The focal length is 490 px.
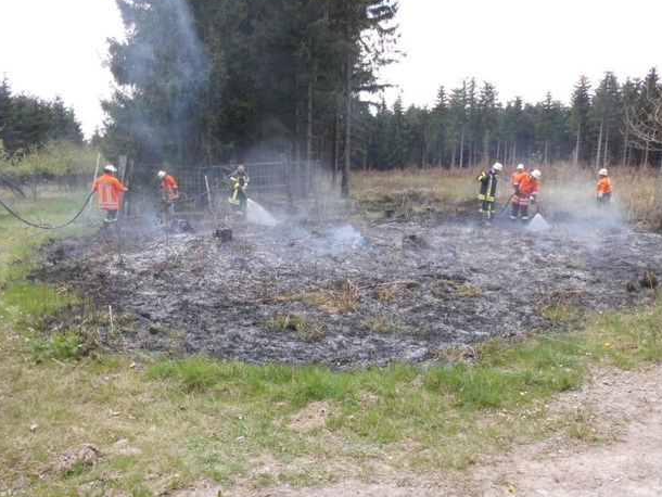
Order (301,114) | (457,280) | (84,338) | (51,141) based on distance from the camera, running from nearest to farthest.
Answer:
(84,338) < (457,280) < (301,114) < (51,141)

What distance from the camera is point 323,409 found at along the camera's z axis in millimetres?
4346

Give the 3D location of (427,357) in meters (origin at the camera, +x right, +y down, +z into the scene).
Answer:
(1.05, 1.20, 5.43)

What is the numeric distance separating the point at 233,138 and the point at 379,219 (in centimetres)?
928

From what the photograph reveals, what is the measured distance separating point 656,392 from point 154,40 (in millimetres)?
18254

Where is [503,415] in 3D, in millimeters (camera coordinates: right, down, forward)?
(1480, 1435, 4291)

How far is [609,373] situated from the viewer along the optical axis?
5134mm

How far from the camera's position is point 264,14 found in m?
21.2

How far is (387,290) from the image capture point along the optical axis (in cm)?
760

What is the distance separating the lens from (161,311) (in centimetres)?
677

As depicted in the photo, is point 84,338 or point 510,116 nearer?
point 84,338

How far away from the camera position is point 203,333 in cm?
606

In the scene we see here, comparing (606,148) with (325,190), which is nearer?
(325,190)

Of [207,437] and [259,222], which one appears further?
[259,222]

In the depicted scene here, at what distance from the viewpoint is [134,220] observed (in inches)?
548

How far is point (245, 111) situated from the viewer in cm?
2122

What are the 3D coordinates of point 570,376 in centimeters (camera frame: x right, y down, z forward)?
(238, 127, 497)

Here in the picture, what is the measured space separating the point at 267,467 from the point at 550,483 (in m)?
1.92

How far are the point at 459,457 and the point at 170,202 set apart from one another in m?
11.5

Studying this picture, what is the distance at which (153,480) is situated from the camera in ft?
10.7

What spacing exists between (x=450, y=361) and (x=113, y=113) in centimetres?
1725

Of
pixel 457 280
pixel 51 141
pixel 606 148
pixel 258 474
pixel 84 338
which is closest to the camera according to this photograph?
pixel 258 474

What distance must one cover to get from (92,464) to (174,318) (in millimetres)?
3196
